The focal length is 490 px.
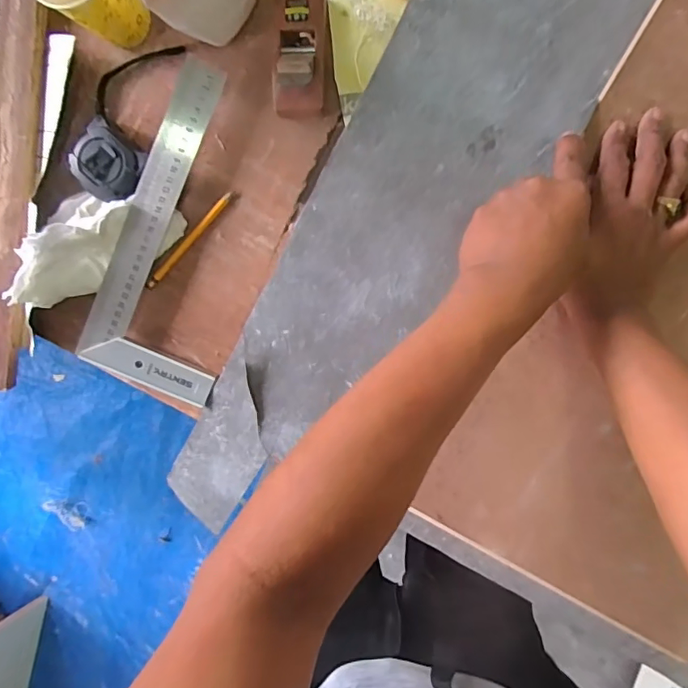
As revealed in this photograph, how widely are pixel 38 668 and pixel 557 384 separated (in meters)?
1.872

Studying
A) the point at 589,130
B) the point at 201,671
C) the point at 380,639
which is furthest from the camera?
the point at 380,639

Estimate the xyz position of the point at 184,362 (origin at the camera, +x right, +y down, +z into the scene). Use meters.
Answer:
(-0.164, 0.019, 0.506)

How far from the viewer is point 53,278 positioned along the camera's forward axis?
45.5 cm

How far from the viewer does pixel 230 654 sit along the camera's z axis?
210mm

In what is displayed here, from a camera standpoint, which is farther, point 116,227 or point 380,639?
point 380,639

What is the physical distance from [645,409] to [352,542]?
0.223 metres

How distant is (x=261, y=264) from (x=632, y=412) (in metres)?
0.342

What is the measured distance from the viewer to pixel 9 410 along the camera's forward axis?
4.565 feet

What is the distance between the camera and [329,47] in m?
0.451

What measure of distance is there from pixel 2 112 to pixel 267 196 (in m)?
0.257

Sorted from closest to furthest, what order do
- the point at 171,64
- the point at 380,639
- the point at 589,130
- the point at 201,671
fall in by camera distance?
the point at 201,671
the point at 589,130
the point at 171,64
the point at 380,639

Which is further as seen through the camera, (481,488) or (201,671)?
(481,488)

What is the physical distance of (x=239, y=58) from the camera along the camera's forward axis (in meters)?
0.459

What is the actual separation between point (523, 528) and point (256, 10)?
553mm

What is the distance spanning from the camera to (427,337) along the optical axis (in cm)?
31.8

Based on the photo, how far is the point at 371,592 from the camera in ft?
2.070

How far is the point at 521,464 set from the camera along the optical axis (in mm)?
474

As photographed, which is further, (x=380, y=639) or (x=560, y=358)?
(x=380, y=639)

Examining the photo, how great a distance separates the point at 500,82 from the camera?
44.1 centimetres

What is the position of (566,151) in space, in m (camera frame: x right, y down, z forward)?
(0.177, -0.153, 0.390)

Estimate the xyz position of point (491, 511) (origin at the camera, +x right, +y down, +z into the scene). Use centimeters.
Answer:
(14.6, 16.5, 48.5)

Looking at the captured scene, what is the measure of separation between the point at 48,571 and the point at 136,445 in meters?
0.507
